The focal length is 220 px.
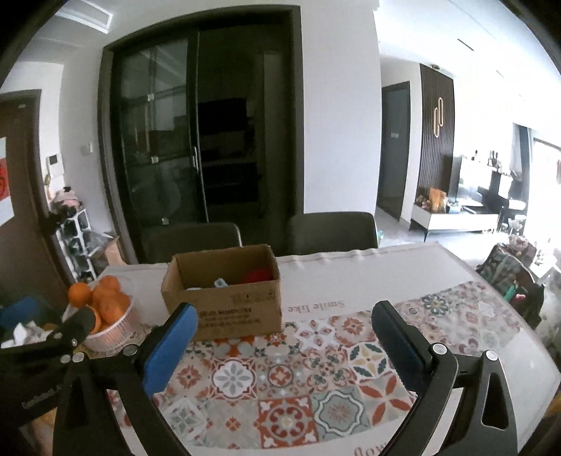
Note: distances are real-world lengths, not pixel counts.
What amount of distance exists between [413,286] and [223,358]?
570 mm

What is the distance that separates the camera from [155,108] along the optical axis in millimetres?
1166

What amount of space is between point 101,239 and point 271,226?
4.919 feet

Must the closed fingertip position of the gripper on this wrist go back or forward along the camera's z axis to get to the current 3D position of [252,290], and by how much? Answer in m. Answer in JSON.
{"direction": "forward", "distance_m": 0.252}

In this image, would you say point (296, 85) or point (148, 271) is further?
point (296, 85)

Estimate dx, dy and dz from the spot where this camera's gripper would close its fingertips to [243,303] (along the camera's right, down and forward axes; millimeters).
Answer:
(-77, 81, 263)

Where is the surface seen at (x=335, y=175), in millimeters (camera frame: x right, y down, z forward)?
(372, -478, 1480)

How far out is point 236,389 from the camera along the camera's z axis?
13.02 inches

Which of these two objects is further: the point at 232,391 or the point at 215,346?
the point at 215,346

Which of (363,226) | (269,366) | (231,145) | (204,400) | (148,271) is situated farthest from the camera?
(231,145)

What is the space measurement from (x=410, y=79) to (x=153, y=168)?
321.4cm

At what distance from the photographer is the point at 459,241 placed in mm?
2228

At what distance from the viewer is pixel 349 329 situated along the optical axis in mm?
459

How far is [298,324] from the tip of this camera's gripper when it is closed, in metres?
0.387

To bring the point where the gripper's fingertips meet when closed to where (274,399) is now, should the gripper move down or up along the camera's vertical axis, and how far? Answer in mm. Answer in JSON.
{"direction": "down", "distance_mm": 247}

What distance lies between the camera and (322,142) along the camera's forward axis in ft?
4.458

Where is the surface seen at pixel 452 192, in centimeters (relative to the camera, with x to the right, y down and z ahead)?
(249.4, -72.8, 242.7)

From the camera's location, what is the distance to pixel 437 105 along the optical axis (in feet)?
6.025

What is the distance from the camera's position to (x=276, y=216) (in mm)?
1827

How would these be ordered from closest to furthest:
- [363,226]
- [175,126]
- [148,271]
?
[148,271]
[363,226]
[175,126]

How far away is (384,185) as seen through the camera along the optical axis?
3254 mm

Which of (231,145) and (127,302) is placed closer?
(127,302)

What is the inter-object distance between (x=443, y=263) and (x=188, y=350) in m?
0.882

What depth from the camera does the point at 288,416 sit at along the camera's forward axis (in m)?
0.281

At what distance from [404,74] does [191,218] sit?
3.280 m

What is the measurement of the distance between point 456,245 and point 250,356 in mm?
2931

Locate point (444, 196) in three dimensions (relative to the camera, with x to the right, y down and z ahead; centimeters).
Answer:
(200.3, -56.5, 210.9)
